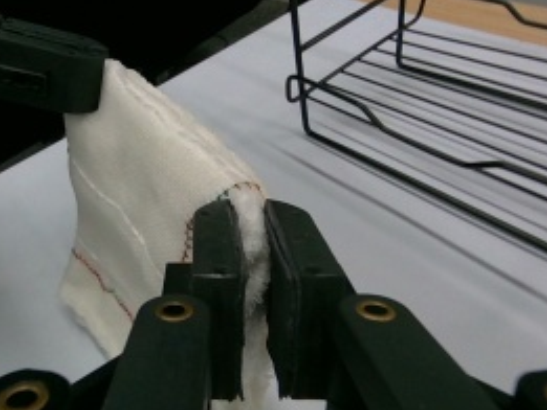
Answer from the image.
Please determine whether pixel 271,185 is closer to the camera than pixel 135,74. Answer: No
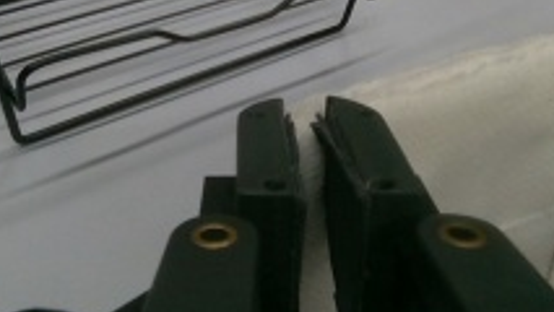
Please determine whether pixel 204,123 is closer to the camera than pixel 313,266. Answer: No
